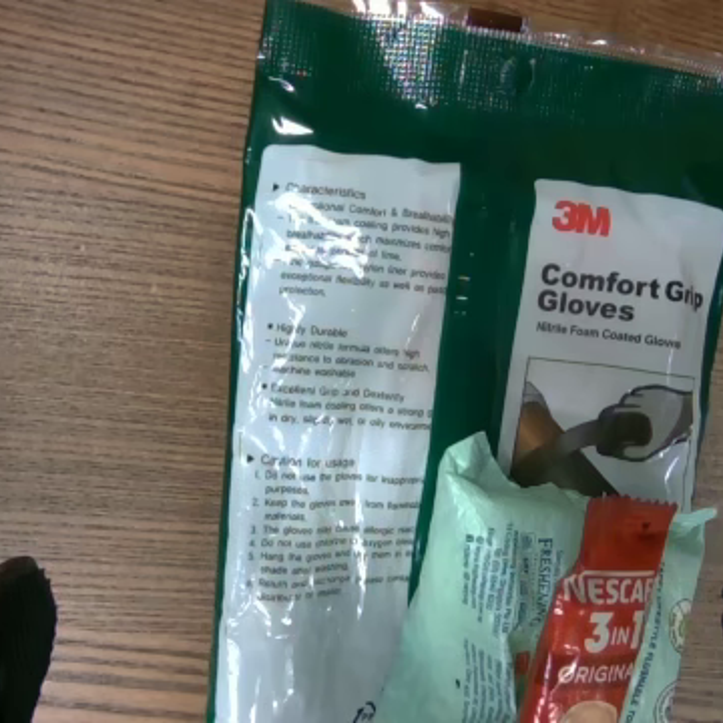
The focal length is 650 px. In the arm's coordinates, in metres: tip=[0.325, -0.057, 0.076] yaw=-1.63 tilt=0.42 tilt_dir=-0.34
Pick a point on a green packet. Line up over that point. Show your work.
Green packet: pixel (497, 159)
Where the gripper would land: (353, 480)
Gap right in the image ≈ 0.037 m
Gap up in the image ≈ 0.083 m
Image right, in the arm's axes = (cos(yaw), sin(yaw)) = (cos(-1.63), sin(-1.63)) = (-0.059, -0.998)
Image up, in the arm's axes = (-sin(yaw), cos(yaw)) = (0.998, -0.059)
Move = gap right × image right + gap up × image up = 0.037 × (-0.059, -0.998) + 0.083 × (0.998, -0.059) = (0.081, -0.042) m
Goal = tip + move = (0.325, -0.057) + (0.081, -0.042) = (0.406, -0.099) m
Length of the move = √(0.081² + (-0.042)²) = 0.091 m
Already lined up (within 0.02 m)? 0.091 ≥ 0.02, so no
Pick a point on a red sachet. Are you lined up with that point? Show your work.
Red sachet: pixel (589, 641)
Where the gripper would land: (353, 480)
Gap right in the image ≈ 0.046 m
Gap up in the image ≈ -0.024 m
Image right, in the arm's axes = (cos(yaw), sin(yaw)) = (cos(-1.63), sin(-1.63)) = (-0.059, -0.998)
Image up, in the arm's axes = (-sin(yaw), cos(yaw)) = (0.998, -0.059)
Move = gap right × image right + gap up × image up = 0.046 × (-0.059, -0.998) + (-0.024) × (0.998, -0.059) = (-0.027, -0.044) m
Goal = tip + move = (0.325, -0.057) + (-0.027, -0.044) = (0.298, -0.101) m
Length of the move = √((-0.027)² + (-0.044)²) = 0.052 m
Lined up (within 0.02 m)? 0.052 ≥ 0.02, so no
